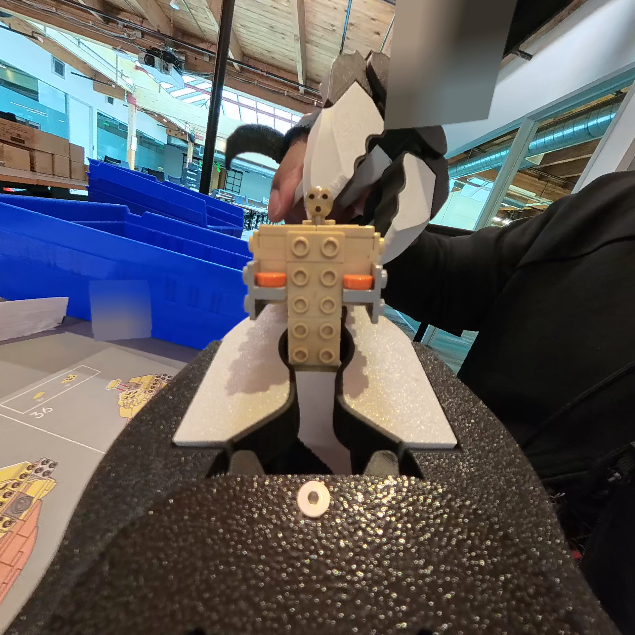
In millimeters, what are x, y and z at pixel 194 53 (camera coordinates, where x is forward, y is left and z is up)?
(4870, 2240, 4827)

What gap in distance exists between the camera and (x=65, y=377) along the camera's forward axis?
20.7 centimetres

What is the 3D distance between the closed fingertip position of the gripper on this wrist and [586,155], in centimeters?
445.3

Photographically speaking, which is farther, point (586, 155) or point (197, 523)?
point (586, 155)

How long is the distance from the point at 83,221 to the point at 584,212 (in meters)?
0.594

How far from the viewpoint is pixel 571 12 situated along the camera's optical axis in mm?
2231

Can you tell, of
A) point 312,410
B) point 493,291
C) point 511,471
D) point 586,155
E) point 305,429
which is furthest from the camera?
point 586,155

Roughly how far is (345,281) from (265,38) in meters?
6.148

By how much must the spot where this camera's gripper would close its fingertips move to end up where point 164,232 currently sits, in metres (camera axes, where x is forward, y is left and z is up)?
(0.297, 0.252, 0.130)

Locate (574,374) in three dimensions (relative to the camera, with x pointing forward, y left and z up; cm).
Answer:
(23.0, -22.2, -4.9)

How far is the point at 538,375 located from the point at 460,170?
16.927ft

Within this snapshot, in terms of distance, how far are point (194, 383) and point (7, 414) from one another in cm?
18.8

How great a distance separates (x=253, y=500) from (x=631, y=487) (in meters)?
0.268

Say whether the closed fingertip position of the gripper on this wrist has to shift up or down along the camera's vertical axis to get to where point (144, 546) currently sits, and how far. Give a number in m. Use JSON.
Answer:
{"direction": "down", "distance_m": 0.048}

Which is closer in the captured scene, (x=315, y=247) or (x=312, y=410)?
(x=315, y=247)

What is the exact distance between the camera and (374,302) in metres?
0.076

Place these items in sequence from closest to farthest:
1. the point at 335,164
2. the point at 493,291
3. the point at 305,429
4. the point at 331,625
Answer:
the point at 331,625
the point at 335,164
the point at 305,429
the point at 493,291

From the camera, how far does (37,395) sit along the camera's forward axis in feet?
0.609

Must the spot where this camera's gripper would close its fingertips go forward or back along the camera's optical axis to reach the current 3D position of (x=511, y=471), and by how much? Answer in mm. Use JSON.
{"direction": "back", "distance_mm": 85}

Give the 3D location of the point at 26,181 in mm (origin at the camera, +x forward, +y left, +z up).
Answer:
(1535, 1676, 782)

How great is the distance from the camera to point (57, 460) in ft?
0.494

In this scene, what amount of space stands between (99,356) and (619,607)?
16.20 inches

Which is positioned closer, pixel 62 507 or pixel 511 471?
pixel 511 471

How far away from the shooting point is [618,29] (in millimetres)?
1789

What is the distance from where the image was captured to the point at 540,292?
283 mm

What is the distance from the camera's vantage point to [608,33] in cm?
185.4

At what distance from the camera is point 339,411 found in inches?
2.86
